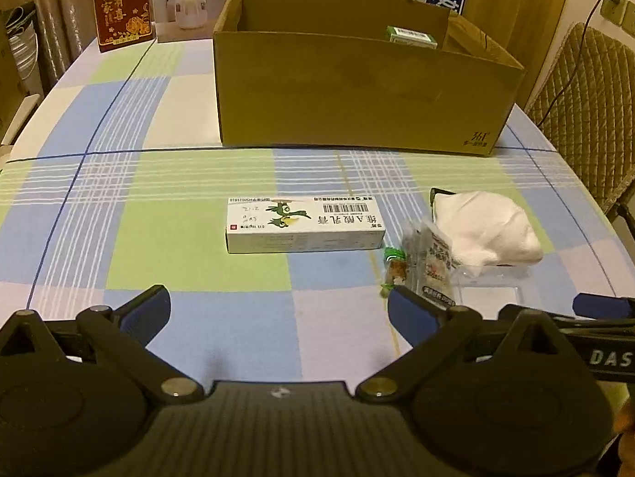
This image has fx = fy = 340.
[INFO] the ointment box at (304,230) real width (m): 0.045
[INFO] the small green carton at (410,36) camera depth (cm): 32.3
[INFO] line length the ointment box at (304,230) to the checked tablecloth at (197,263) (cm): 8.7
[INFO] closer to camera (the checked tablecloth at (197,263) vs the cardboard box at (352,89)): checked tablecloth
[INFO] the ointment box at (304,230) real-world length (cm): 12.4
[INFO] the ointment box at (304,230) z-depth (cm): 25.6
